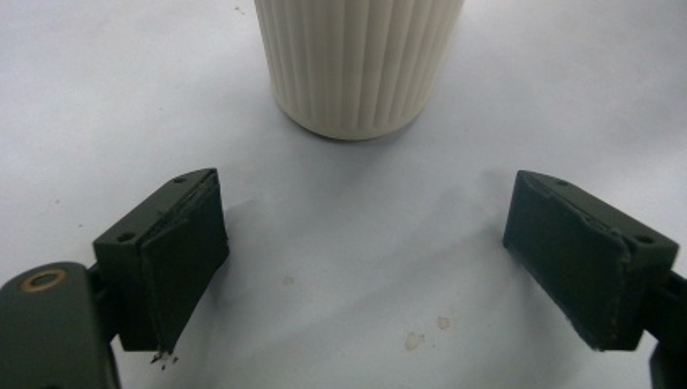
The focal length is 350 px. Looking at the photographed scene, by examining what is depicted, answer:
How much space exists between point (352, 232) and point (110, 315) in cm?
6.2

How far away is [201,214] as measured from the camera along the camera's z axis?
0.08 meters

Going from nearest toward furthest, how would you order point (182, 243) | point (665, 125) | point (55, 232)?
1. point (182, 243)
2. point (55, 232)
3. point (665, 125)

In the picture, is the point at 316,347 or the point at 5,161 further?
the point at 5,161

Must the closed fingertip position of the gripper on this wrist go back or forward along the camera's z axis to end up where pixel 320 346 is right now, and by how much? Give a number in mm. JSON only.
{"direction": "back", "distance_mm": 21}

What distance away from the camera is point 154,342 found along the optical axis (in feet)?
0.21

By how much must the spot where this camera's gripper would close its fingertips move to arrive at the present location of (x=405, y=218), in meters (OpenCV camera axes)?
(0.009, 0.005, -0.005)

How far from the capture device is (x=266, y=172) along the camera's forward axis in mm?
112

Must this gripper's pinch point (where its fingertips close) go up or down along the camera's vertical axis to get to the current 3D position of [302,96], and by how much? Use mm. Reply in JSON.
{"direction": "up", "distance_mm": 31}

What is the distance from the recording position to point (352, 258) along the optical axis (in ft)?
0.33

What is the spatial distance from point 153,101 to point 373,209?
0.09 meters

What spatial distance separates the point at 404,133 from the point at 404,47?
0.118 ft

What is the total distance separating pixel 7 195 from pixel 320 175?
95 millimetres

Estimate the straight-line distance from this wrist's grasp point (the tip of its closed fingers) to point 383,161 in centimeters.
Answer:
1.3

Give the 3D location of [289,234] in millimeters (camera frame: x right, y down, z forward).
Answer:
(-16, 12, 103)

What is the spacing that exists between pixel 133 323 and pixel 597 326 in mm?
86

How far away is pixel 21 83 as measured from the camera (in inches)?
4.92

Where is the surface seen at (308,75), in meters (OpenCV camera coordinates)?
(-0.009, -0.032, 0.095)

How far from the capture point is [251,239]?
0.10 meters

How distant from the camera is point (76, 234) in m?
0.10

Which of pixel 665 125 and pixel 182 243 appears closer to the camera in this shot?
pixel 182 243

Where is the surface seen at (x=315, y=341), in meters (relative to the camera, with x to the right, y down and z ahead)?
(-0.007, 0.038, 0.091)

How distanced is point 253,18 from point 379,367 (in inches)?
5.31

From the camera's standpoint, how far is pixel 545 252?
7.9cm

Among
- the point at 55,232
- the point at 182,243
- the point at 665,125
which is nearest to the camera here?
the point at 182,243

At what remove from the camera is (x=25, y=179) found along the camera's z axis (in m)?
0.11

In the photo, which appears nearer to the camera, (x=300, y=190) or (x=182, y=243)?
(x=182, y=243)
